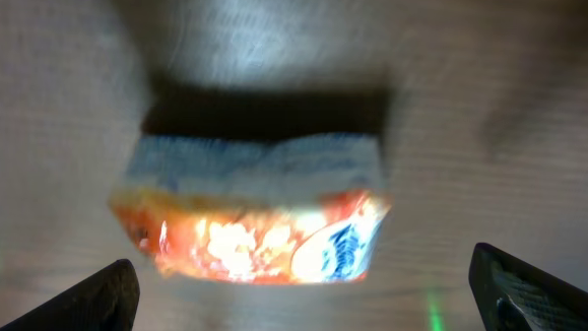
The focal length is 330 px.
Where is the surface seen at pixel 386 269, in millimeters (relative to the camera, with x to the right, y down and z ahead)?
(48, 54, 173)

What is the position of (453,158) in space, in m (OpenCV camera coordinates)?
(0.052, -0.002, 0.107)

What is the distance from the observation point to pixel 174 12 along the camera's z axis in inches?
2.81

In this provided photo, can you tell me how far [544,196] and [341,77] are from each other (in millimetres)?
97

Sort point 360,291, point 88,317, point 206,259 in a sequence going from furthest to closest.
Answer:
point 360,291 > point 206,259 > point 88,317

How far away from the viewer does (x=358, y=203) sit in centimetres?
8.1

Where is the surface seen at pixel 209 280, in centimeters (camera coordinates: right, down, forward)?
(-4.8, 6.6, 18.9)

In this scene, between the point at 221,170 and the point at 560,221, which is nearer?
the point at 221,170

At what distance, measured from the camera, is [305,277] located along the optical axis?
0.100m

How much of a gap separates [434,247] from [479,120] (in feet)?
0.260

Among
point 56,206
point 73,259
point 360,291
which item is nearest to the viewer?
point 56,206

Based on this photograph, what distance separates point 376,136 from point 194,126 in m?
0.054

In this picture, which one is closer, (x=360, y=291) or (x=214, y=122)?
(x=214, y=122)

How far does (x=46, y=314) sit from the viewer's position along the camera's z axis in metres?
0.060

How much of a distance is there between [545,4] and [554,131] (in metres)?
0.044

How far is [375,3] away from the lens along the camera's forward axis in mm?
69

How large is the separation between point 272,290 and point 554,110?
16.5 centimetres

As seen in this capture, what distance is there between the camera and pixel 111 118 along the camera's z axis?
0.312ft

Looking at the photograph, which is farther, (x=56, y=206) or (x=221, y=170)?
(x=56, y=206)

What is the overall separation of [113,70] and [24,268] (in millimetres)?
158

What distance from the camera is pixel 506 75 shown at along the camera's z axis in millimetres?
83

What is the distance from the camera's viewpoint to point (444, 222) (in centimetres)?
13.8

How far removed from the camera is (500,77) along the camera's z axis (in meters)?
0.083
